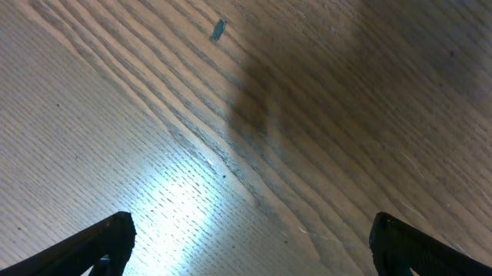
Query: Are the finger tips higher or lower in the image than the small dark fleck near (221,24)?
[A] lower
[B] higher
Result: A
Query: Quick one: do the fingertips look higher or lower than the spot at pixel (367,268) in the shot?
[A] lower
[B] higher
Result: B
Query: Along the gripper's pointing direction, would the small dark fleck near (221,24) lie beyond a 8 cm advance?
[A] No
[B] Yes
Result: B
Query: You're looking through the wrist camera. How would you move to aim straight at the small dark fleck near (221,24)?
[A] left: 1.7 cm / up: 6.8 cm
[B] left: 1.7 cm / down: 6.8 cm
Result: A
